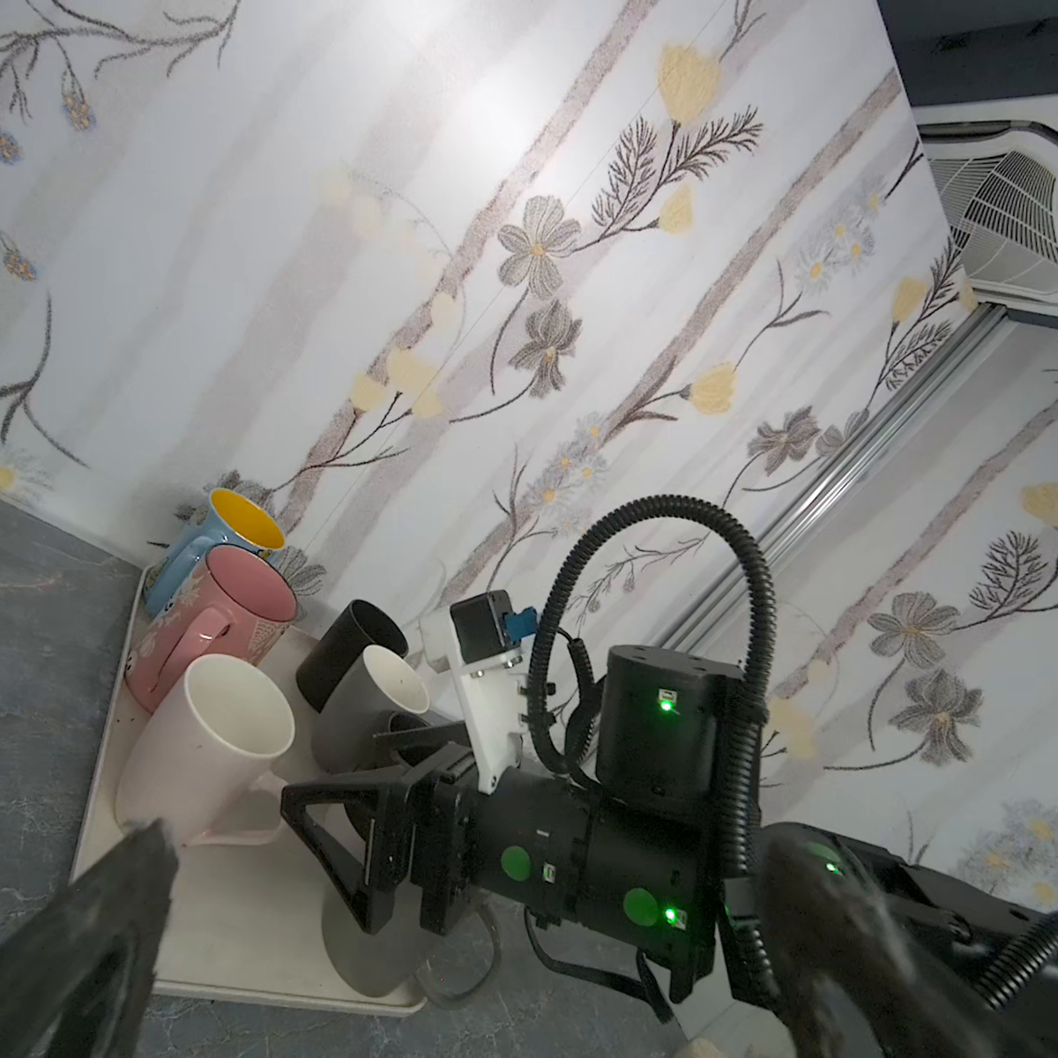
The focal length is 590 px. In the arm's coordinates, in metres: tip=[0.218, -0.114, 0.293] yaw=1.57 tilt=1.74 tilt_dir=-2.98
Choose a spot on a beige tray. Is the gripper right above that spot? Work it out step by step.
Beige tray: at (240, 945)
Spot straight below the gripper: below the picture
Gap right in the picture: about 0.071 m
Gap up in the picture: about 0.231 m
Picture right, in the arm's axes = (cos(yaw), sin(yaw)) = (cos(1.57), sin(1.57)) = (0.001, 1.000)
Picture up, in the arm's axes = (-sin(yaw), cos(yaw)) = (-1.000, 0.001)
Move = gap right * picture right + gap up * picture up = 0.071 * (0.001, 1.000) + 0.231 * (-1.000, 0.001) = (-0.231, 0.071) m
Goal = tip + move = (0.218, -0.114) + (-0.231, 0.071) = (-0.013, -0.043) m
Length of the move = sqrt((-0.231)^2 + 0.071^2) = 0.242 m
Lined up (within 0.02 m)? 0.242 >= 0.02, so no
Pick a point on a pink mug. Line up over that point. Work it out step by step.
Pink mug: at (234, 604)
Spot straight below the gripper: below the picture
Gap right in the picture: about -0.067 m
Gap up in the picture: about 0.336 m
Picture right, in the arm's axes = (cos(yaw), sin(yaw)) = (cos(1.57), sin(1.57)) = (0.001, 1.000)
Picture up, in the arm's axes = (-sin(yaw), cos(yaw)) = (-1.000, 0.001)
Move = gap right * picture right + gap up * picture up = -0.067 * (0.001, 1.000) + 0.336 * (-1.000, 0.001) = (-0.336, -0.067) m
Goal = tip + move = (0.218, -0.114) + (-0.336, -0.067) = (-0.118, -0.181) m
Length of the move = sqrt((-0.336)^2 + (-0.067)^2) = 0.343 m
Lined up already (within 0.02 m)? 0.343 >= 0.02, so no
